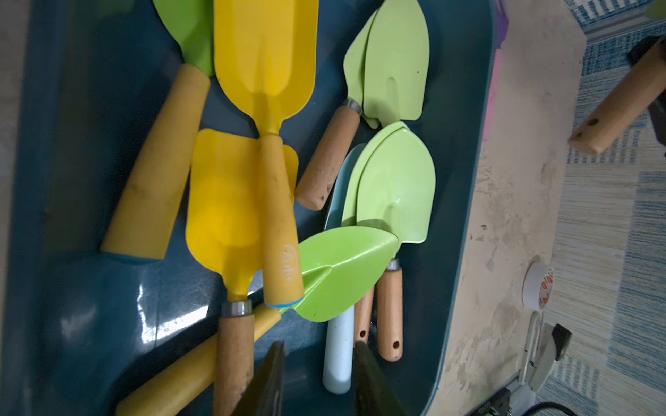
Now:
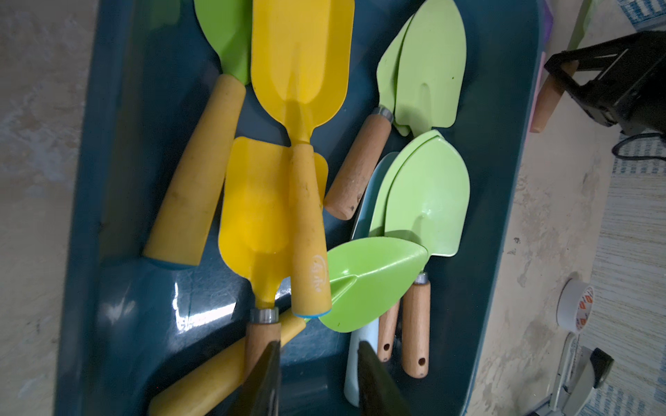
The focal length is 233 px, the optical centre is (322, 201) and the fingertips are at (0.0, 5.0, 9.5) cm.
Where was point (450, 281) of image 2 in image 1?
[420, 267]
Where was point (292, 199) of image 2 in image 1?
[262, 191]
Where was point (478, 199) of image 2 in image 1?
[444, 188]
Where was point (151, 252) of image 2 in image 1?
[109, 246]
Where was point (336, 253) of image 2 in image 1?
[310, 244]
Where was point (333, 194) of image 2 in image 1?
[303, 185]
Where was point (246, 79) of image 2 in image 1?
[209, 71]
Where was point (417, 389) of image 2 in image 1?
[393, 371]
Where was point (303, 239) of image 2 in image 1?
[273, 229]
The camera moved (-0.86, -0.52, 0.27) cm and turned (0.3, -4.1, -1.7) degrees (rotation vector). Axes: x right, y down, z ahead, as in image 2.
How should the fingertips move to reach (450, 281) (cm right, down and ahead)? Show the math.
In image 1: (420, 267)
Lens distortion: small, but non-square pixels can throw off triangulation
Estimated depth ≈ 21.0 cm
Right of the camera ≈ 11.6 cm
Down from the camera ≈ 6.8 cm
Offset = (right, down, depth) - fingertips = (11.6, 6.8, 21.0) - (0.0, 5.0, 9.5) = (11.6, 1.8, 11.5) cm
Between the fingers? no
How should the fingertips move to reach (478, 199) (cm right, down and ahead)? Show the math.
In image 1: (444, 188)
Lens distortion: small
Without the rotation = (444, 188) rotated by (-0.3, 4.1, 1.7) degrees = (466, 193)
Parallax in x = 466 - 478 = -12 px
Pixels from centre = 466 - 322 = 144 px
Depth = (focal length * move right - pixels from centre * move ahead) / parallax = (233 * (-0.86) - 144 * 0.27) / (-12) = (-200.38 - 38.88) / (-12) = -239.26 / (-12) = 19.9 cm
Right of the camera = (x - centre x) * depth / focal length = (478 - 322) * 19.9 / 233 = 13.3 cm
Down from the camera = (y - centre y) * depth / focal length = (199 - 201) * 19.9 / 233 = -0.2 cm
Offset = (right, down, depth) - fingertips = (13.3, -0.2, 19.9) - (0.0, 5.0, 9.5) = (13.3, -5.2, 10.4) cm
Between the fingers? no
